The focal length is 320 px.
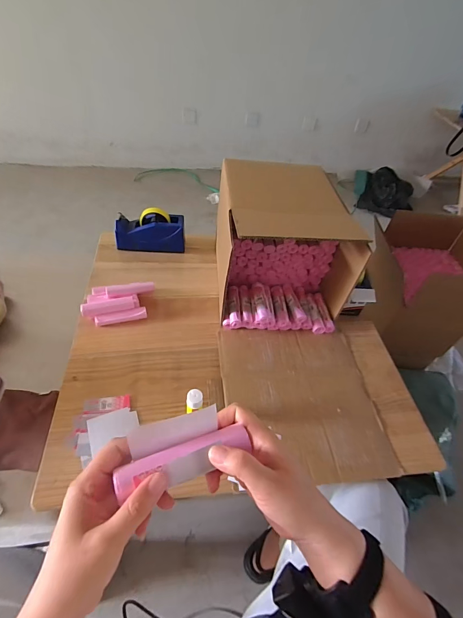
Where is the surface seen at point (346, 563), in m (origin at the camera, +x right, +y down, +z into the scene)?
(0.096, 0.212, 0.268)

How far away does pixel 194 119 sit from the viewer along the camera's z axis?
7.043 feet

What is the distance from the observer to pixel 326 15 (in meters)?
1.985

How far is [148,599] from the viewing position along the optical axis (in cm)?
84.9

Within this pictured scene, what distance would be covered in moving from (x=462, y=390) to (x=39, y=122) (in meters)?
2.791

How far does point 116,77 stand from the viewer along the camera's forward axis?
2.024 metres

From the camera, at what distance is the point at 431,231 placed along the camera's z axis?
107.3 centimetres

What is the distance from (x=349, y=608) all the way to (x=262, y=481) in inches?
4.89

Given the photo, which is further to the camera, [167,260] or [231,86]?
[231,86]

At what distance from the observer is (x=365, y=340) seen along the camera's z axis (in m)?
0.835

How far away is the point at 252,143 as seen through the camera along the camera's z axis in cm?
230.9

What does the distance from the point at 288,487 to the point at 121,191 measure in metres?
2.160

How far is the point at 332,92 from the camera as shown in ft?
7.423

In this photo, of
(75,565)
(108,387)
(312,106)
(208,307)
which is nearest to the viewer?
(75,565)

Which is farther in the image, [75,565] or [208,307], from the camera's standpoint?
[208,307]

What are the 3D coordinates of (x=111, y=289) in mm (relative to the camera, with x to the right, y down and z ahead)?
(-298, -48, 798)

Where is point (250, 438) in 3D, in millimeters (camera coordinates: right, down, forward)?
(18, 121, 300)

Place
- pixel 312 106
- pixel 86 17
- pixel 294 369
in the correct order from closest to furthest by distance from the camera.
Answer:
pixel 294 369
pixel 86 17
pixel 312 106

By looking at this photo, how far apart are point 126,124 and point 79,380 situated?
2.080 m

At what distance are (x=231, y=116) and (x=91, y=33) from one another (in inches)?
36.80

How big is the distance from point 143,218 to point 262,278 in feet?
1.283

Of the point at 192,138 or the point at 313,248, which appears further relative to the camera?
the point at 192,138

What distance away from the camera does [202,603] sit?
0.859 m
